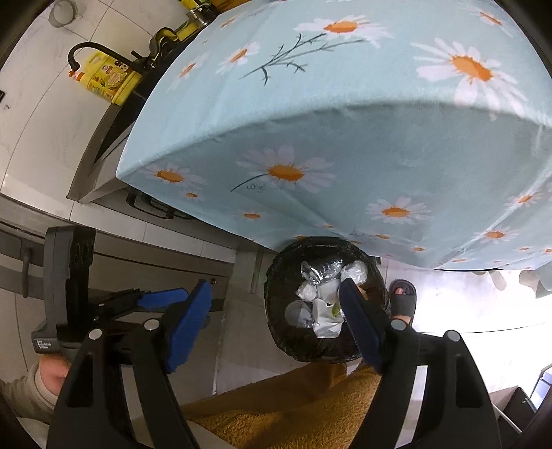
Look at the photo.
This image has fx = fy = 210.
- Depth reading at the trash seen at [321, 311] in cm? Reply in plain English.
- That's 42.5 centimetres.
